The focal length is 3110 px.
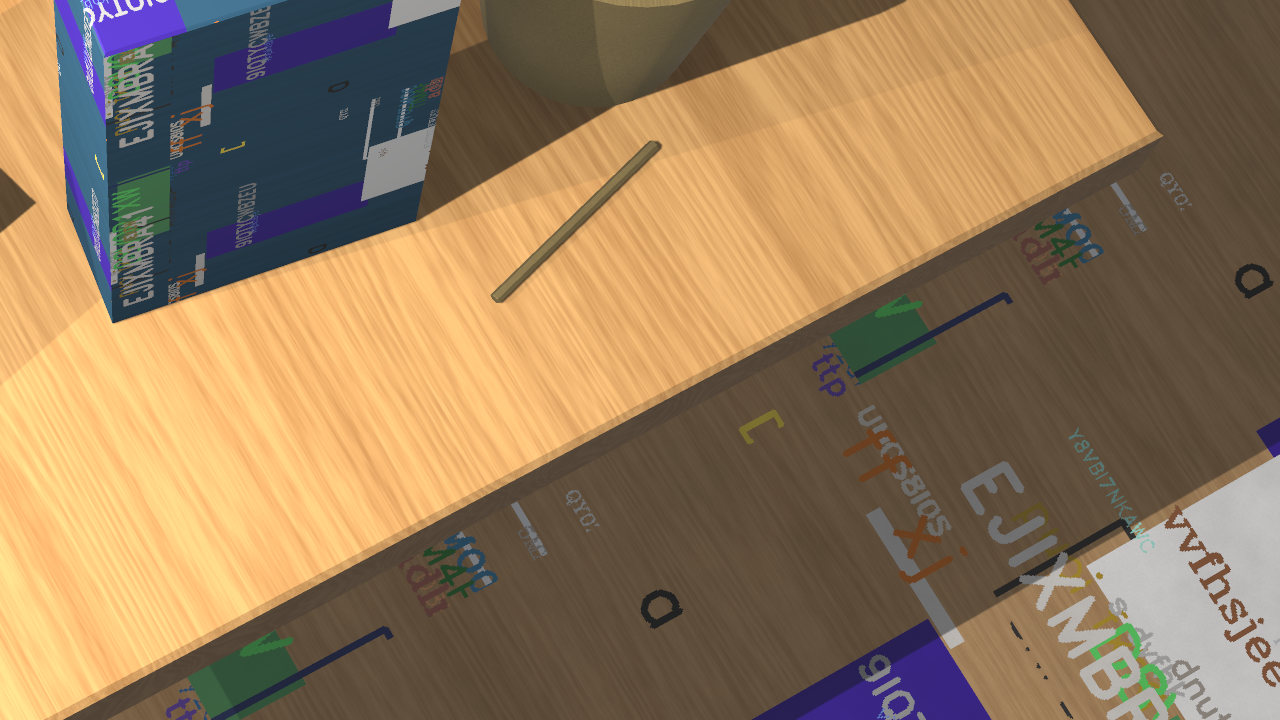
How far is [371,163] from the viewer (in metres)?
0.834

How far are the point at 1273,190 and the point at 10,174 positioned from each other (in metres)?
0.912

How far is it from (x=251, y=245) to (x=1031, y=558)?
2.500ft

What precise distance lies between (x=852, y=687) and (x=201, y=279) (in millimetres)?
705

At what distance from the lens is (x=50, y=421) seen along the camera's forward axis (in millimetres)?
854

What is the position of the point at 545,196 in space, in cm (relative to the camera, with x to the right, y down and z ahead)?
(-2.7, -4.7, 89.8)

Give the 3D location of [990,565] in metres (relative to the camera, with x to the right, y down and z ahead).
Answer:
(0.173, 0.102, 1.537)

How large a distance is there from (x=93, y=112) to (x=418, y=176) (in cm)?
12.6

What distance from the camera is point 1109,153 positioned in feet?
3.051

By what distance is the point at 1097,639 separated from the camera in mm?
1532

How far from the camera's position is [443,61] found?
0.789 metres

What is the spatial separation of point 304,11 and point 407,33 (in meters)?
0.042

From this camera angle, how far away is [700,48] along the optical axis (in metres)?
0.922

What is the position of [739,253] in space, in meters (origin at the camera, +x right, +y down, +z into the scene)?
(0.029, -0.031, 0.901)

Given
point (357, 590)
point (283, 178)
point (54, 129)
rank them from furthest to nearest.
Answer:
point (357, 590), point (54, 129), point (283, 178)

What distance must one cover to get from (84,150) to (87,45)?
7.4cm

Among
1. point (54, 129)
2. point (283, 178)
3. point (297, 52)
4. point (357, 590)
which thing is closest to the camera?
point (297, 52)

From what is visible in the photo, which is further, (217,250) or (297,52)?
(217,250)

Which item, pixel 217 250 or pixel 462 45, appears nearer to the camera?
pixel 217 250

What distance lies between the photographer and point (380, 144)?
82.4 cm

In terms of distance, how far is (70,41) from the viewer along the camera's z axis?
2.459ft

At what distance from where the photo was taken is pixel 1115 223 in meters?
1.612
